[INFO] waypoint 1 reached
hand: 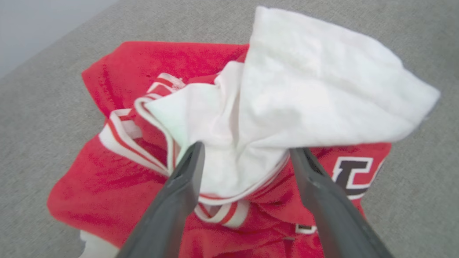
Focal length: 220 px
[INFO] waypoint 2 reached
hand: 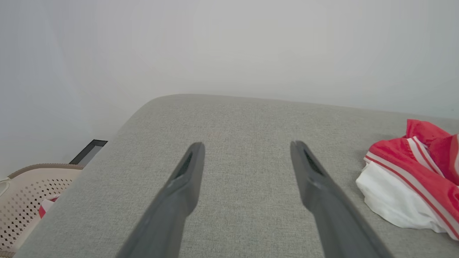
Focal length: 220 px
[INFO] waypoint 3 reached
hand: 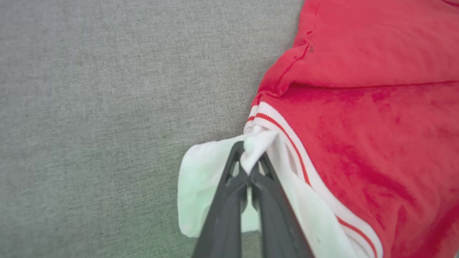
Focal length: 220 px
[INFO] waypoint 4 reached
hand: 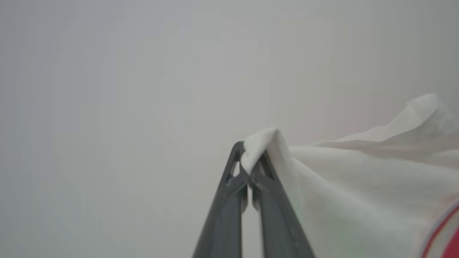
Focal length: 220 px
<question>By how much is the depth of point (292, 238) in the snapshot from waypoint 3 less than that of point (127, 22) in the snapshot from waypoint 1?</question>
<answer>17.1 centimetres</answer>
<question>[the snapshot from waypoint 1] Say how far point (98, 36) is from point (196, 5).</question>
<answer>10.7 centimetres</answer>
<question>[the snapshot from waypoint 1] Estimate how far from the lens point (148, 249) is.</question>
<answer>5.9 centimetres</answer>
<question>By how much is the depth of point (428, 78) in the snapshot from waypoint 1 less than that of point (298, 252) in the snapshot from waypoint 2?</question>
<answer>5.0 centimetres</answer>
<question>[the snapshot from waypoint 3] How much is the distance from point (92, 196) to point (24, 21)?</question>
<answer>14.8 centimetres</answer>
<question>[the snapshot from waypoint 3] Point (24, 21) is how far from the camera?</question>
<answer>16.4 centimetres</answer>
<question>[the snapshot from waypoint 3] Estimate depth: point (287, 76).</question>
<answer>13.8 centimetres</answer>
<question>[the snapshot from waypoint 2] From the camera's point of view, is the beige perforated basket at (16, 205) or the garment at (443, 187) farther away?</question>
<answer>The beige perforated basket</answer>
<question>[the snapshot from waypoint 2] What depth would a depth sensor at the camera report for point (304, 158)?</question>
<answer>8.5 centimetres</answer>
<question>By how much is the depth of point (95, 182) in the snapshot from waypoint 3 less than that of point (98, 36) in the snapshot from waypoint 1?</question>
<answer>10.0 centimetres</answer>
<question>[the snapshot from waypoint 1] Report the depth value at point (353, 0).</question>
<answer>20.9 centimetres</answer>
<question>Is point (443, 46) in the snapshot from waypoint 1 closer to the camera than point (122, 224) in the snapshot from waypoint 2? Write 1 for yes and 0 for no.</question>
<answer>1</answer>
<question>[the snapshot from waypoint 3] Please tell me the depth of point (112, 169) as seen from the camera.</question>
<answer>13.1 centimetres</answer>
